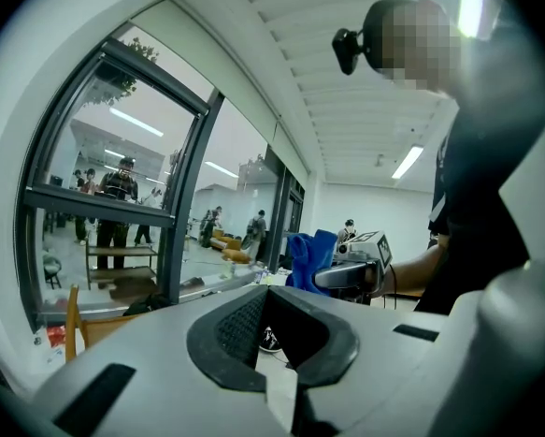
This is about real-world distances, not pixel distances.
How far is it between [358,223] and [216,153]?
351.1 centimetres

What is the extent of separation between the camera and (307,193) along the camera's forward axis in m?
3.228

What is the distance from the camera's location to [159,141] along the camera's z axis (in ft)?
2.173

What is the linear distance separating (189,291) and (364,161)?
148.47 inches

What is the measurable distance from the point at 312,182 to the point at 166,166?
2.997 meters

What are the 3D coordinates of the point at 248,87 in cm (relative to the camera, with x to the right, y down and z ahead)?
(-22.7, -131.8, 110.3)

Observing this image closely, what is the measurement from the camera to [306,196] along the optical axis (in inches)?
126.98

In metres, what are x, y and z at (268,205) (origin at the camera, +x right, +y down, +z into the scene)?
(-0.057, -0.207, 2.211)

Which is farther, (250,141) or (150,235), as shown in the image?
(250,141)

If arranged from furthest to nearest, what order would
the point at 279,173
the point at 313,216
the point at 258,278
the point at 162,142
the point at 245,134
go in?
the point at 313,216 > the point at 279,173 > the point at 258,278 > the point at 245,134 > the point at 162,142

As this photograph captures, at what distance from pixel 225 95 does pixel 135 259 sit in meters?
1.416

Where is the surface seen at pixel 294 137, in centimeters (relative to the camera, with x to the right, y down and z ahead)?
(37.6, -132.9, 211.8)

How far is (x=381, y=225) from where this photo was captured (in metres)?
3.086

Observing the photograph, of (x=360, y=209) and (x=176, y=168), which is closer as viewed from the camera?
(x=176, y=168)

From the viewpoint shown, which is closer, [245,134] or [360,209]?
[245,134]

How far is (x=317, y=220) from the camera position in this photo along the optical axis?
3.540 meters

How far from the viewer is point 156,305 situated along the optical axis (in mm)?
624

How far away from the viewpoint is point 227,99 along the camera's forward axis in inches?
37.82

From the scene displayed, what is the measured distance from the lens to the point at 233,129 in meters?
1.173

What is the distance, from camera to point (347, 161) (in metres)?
2.925

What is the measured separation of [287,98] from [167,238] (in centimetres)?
193.0

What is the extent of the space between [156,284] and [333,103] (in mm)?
2873

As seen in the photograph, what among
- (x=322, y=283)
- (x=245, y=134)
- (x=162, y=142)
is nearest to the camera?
(x=322, y=283)
